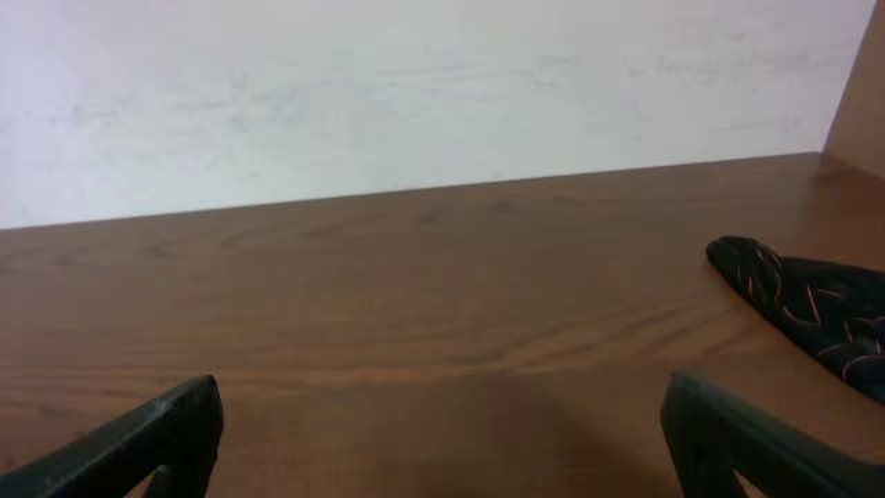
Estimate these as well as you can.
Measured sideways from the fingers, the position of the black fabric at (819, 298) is 29.2 cm to the right.
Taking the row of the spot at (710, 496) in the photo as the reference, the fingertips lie above it.
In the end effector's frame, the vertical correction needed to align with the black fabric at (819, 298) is 10.7 cm down.
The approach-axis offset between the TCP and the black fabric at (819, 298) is 22.6 cm.
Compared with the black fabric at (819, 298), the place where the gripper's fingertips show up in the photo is lower.
